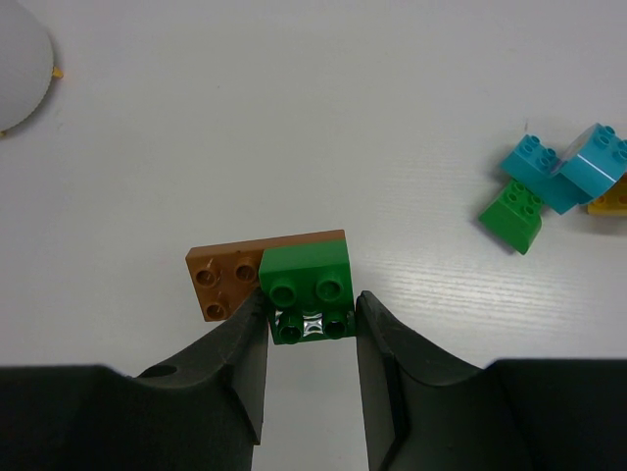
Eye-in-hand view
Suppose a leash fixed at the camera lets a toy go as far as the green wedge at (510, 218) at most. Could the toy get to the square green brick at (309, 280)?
yes
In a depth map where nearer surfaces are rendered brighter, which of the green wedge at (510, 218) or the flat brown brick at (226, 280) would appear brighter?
the flat brown brick
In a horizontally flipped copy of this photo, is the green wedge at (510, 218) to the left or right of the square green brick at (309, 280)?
left
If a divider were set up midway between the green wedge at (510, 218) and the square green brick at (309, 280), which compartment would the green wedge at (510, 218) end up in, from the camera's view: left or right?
right
